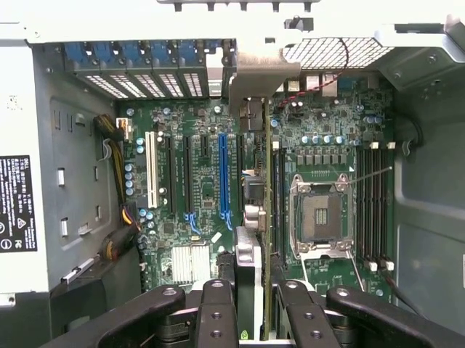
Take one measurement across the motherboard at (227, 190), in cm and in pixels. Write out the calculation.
True size ≈ 31.7 cm
Endpoints: (126, 191), (391, 189)
Size in pixels = √((391 − 126)² + (191 − 189)²) = 265 px
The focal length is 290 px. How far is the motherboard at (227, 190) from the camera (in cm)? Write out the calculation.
Distance from the camera = focal length × true size / size in pixels = 290 × 31.7 / 265 = 34.7 cm
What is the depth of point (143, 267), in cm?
33.7
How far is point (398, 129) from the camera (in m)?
0.338
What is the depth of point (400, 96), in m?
0.329
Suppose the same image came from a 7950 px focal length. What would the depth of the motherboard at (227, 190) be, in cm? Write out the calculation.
Distance from the camera = focal length × true size / size in pixels = 7950 × 31.7 / 265 = 951.0 cm
